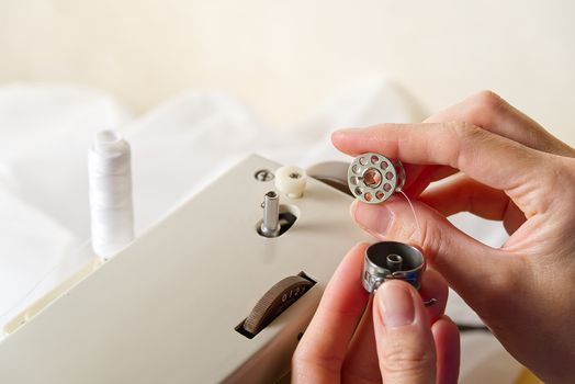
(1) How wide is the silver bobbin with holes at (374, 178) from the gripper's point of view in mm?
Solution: 21 mm.
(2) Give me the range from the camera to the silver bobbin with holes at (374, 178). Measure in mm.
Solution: 454 mm.
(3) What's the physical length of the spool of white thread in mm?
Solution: 59 mm.
